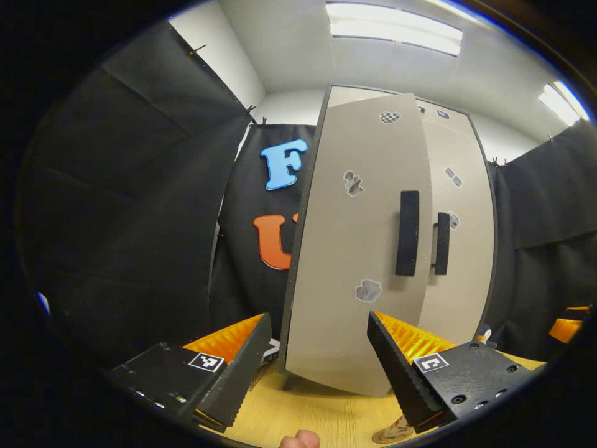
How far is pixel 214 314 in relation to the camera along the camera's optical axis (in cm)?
77.4

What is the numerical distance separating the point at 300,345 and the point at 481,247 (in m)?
0.477

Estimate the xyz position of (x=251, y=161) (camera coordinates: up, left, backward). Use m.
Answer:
(0.389, 0.265, -1.030)

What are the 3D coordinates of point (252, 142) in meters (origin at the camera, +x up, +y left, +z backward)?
(0.549, 0.289, -1.083)

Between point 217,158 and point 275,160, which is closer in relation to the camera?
point 217,158

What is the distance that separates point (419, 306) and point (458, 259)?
187 mm

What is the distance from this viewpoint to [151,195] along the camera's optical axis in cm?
56.1

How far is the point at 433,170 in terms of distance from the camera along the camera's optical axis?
0.374 meters

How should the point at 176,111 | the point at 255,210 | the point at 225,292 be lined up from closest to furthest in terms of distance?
1. the point at 176,111
2. the point at 225,292
3. the point at 255,210

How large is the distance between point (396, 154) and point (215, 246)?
0.846 meters

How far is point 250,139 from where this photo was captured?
43.06 inches

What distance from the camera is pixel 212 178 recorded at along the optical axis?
0.858 meters

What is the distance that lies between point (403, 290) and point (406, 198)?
17.0cm

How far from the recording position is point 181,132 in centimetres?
62.8

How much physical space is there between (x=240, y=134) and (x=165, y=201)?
2.170 ft

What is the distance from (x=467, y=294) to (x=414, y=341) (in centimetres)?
38.4

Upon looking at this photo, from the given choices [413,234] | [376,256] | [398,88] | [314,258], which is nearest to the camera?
[413,234]

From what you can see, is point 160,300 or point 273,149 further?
point 273,149

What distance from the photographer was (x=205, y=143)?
2.550 feet

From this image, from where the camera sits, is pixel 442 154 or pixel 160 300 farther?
pixel 160 300

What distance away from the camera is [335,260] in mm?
346

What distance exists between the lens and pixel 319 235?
374 mm

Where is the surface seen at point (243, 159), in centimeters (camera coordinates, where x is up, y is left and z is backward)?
(40.5, 31.4, -103.1)
